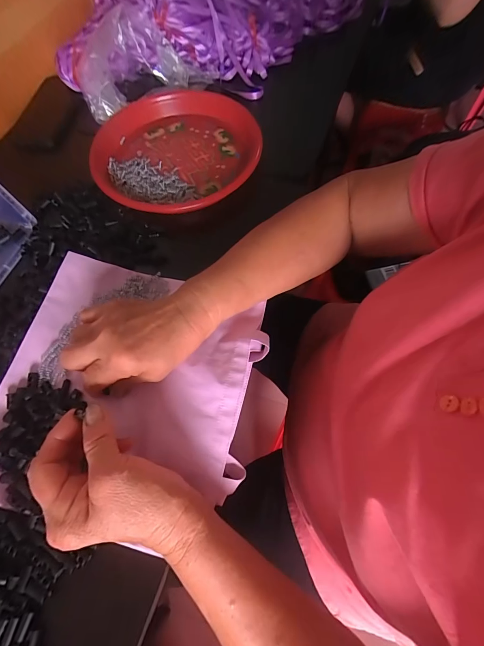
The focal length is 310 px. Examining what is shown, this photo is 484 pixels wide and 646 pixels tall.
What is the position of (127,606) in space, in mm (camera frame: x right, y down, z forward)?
(-98, 244, 269)

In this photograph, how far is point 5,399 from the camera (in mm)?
318

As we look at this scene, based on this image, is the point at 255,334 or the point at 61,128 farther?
the point at 61,128

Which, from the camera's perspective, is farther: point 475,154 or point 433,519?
point 475,154

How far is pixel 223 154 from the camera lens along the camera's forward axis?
0.46 meters

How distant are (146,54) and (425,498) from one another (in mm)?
681

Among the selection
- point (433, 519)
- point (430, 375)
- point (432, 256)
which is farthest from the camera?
point (432, 256)

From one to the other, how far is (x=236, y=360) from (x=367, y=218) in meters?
0.20

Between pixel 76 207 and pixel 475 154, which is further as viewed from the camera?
pixel 76 207

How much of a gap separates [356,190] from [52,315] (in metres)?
0.36

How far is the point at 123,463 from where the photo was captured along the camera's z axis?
0.733 ft

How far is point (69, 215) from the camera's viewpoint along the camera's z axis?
413mm

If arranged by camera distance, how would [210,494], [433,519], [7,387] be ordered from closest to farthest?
[433,519] → [210,494] → [7,387]

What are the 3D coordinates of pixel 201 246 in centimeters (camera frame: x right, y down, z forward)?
(-5.5, -10.4, 42.6)

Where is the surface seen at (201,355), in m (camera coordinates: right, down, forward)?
(-0.042, 0.033, 0.321)

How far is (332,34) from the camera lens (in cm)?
62.8

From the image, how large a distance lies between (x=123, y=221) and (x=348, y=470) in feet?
1.24

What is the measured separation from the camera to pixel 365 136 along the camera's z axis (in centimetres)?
113.5

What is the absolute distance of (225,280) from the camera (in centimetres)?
30.2

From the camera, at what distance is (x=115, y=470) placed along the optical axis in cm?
21.6

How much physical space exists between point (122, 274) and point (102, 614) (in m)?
0.32

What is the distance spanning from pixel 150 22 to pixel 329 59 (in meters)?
0.43

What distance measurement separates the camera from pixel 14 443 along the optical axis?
29.3cm
